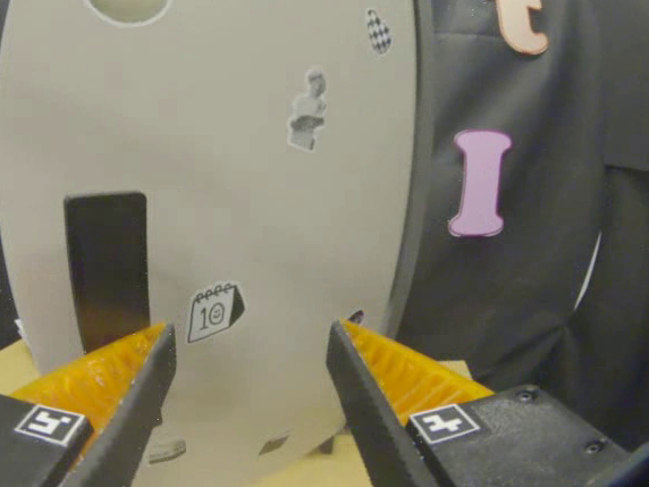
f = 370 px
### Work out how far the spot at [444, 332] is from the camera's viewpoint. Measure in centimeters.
The camera sees the spot at [444, 332] at a depth of 100.3cm.

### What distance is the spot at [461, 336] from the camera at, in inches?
The depth of the spot at [461, 336] is 39.5in.

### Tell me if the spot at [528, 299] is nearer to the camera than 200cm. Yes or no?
Yes.

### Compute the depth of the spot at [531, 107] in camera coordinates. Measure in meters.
Seen from the camera, the spot at [531, 107] lies at a depth of 0.769m.

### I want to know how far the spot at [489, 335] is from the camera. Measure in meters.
The camera sees the spot at [489, 335] at a depth of 0.992m.

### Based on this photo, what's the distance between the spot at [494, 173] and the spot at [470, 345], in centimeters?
The distance of the spot at [494, 173] from the spot at [470, 345] is about 55.7cm.

